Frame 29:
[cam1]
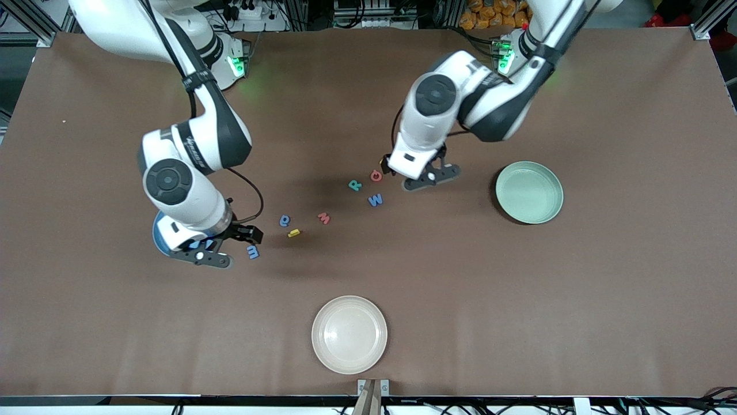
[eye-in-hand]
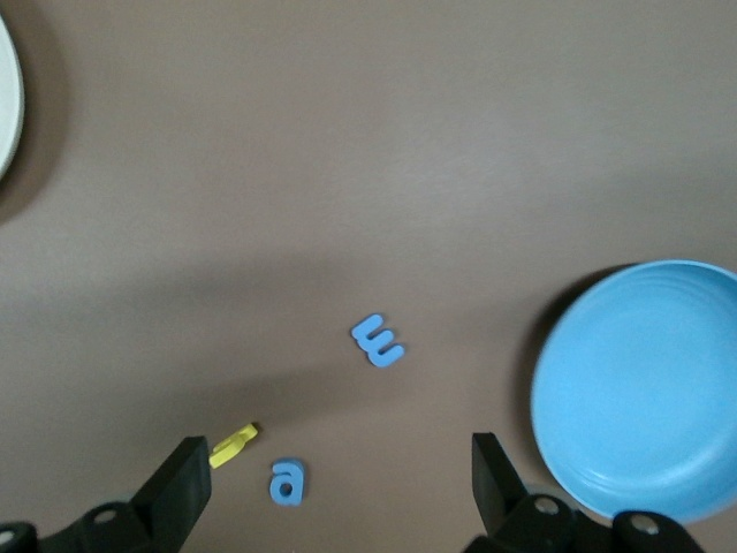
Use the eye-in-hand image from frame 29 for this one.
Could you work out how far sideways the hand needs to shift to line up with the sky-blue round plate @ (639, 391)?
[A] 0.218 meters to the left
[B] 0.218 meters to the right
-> [B] 0.218 meters to the right
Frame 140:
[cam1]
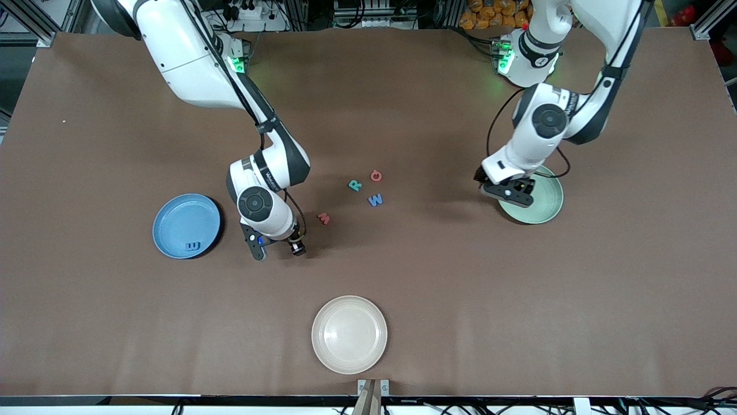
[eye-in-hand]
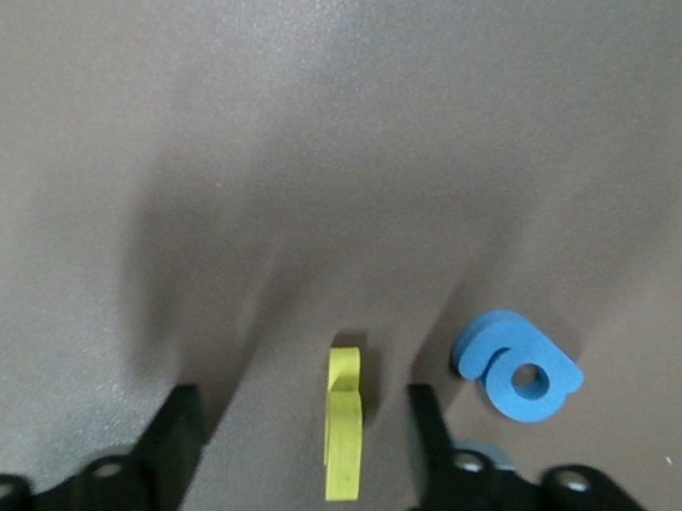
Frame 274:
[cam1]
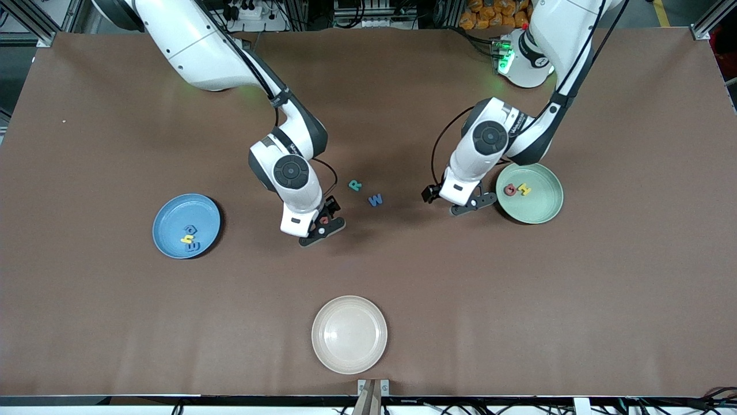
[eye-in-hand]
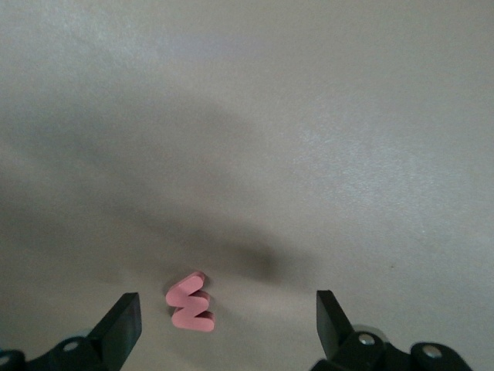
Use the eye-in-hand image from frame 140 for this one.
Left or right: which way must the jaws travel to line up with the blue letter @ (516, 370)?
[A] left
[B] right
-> [B] right
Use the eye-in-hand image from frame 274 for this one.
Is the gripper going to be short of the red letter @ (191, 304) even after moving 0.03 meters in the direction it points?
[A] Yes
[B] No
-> [B] No
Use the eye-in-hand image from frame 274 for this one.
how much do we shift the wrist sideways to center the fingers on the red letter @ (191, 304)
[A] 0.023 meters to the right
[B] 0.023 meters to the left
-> [B] 0.023 meters to the left
